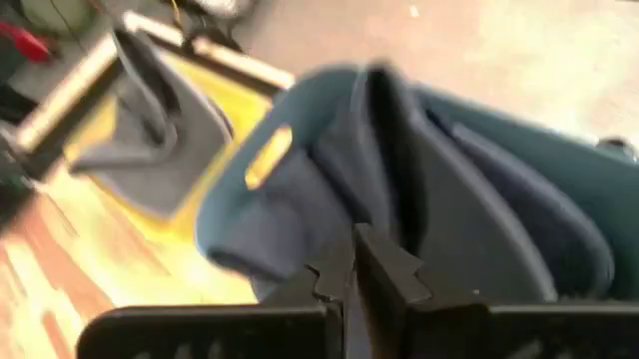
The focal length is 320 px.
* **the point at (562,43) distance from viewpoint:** 127 cm.
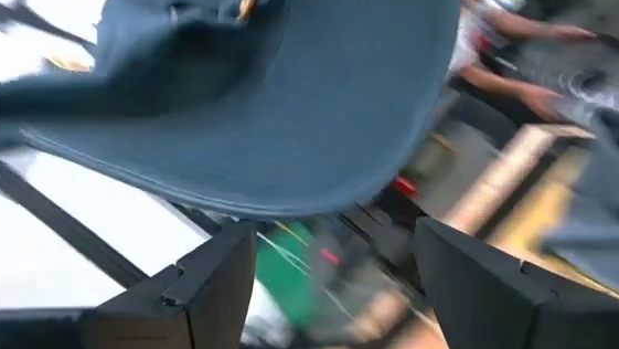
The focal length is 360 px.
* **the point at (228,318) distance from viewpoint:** 8 cm.
